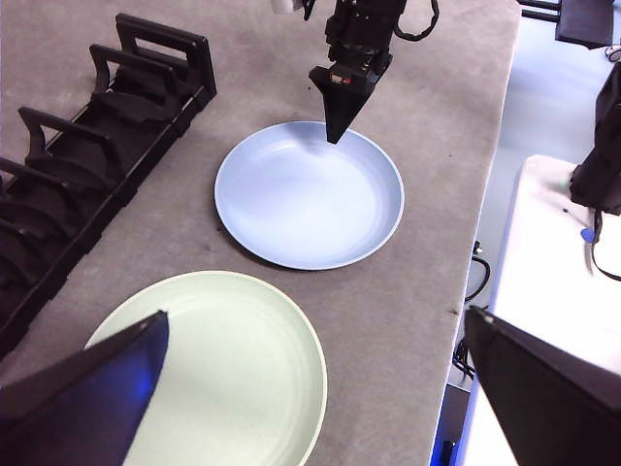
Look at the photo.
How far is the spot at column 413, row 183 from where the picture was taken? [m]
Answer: 0.506
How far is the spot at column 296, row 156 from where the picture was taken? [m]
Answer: 0.515
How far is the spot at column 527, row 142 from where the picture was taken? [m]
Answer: 1.609
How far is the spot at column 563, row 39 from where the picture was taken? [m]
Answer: 1.337
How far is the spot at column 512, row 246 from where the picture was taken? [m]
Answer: 0.468
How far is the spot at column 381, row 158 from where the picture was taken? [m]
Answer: 0.496
